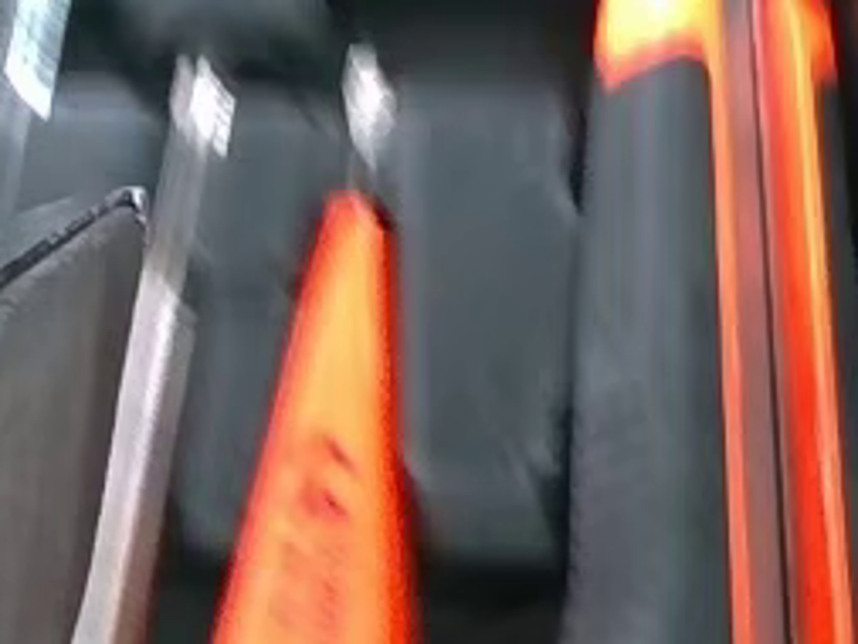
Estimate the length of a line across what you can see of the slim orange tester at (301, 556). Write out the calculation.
Actual size ~ 1.7 cm
Opposite edges: (236, 549), (411, 569)
Size in the image = sqrt((411 - 236)**2 + (569 - 549)**2) = 176 px
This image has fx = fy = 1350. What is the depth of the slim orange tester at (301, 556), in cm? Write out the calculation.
Depth = focal length * actual size / size in the image = 1350 * 1.7 / 176 = 13.0 cm
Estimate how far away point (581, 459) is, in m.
0.131
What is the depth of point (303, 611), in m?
0.129
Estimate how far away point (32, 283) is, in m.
0.079
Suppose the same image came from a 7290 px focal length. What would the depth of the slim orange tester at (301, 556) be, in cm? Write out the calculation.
Depth = focal length * actual size / size in the image = 7290 * 1.7 / 176 = 70.4 cm
